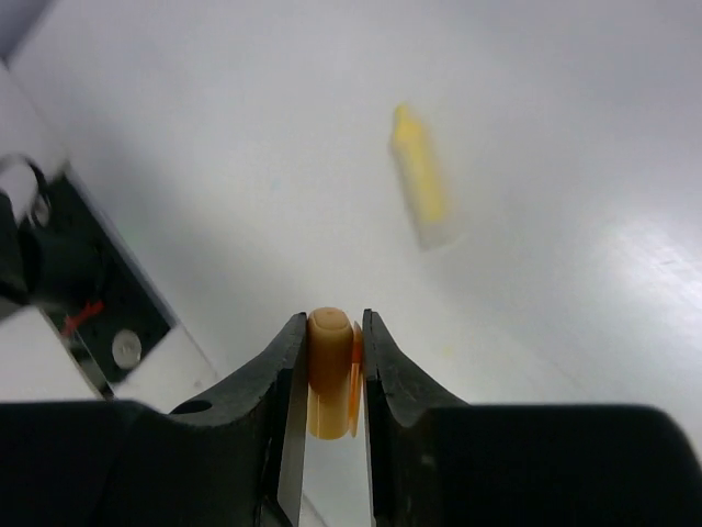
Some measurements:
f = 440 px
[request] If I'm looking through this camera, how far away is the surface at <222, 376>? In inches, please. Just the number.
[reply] 12.9
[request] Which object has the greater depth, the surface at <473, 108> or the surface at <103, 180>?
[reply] surface at <103, 180>
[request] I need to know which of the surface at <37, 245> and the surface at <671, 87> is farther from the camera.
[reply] surface at <37, 245>
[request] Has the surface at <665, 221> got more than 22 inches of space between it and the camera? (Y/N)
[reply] N.
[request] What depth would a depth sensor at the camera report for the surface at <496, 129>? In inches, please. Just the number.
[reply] 11.1
